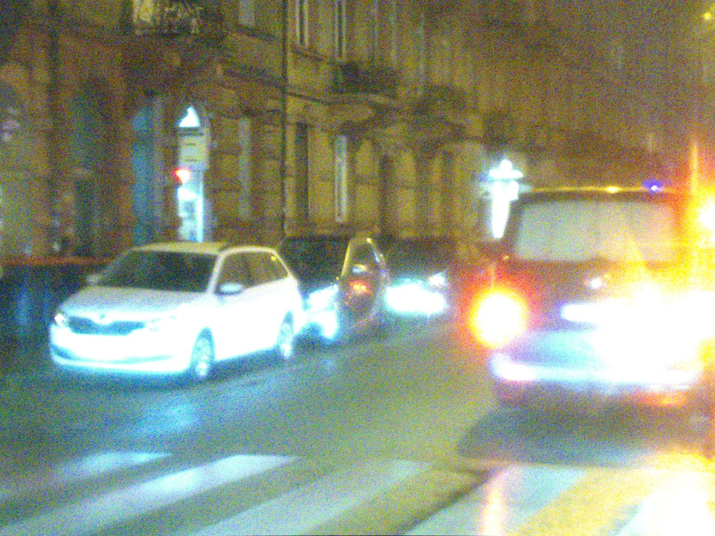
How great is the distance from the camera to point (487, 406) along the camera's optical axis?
12399 mm

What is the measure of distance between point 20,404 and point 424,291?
13312 millimetres

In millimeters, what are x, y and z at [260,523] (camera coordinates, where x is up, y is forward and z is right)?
(-1300, 7825, -496)

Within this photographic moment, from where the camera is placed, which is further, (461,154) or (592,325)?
(461,154)

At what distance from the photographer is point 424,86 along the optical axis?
131 feet

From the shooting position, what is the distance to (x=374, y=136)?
3577cm

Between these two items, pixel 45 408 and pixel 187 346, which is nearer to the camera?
pixel 45 408

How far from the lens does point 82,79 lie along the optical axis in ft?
73.8

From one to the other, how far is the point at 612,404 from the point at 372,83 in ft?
78.9

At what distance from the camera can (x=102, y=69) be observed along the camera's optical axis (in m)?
23.2

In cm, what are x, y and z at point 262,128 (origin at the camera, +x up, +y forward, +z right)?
(276, 3051, -189)

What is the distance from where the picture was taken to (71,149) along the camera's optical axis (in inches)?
883

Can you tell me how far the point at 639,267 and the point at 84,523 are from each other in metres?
5.77

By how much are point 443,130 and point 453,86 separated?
3.82 ft

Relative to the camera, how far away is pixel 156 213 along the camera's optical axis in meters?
25.8

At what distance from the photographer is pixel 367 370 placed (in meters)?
17.0

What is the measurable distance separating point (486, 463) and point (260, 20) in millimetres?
20109

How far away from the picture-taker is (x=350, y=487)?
29.8 ft

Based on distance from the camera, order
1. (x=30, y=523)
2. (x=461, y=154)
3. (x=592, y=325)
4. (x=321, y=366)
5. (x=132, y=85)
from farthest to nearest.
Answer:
(x=461, y=154)
(x=132, y=85)
(x=321, y=366)
(x=592, y=325)
(x=30, y=523)

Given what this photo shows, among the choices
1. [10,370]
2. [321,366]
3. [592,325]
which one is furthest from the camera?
[321,366]

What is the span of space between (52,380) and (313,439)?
216 inches

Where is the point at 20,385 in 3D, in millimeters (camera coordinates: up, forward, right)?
(-1131, 14836, -3269)

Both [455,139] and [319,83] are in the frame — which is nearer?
[319,83]
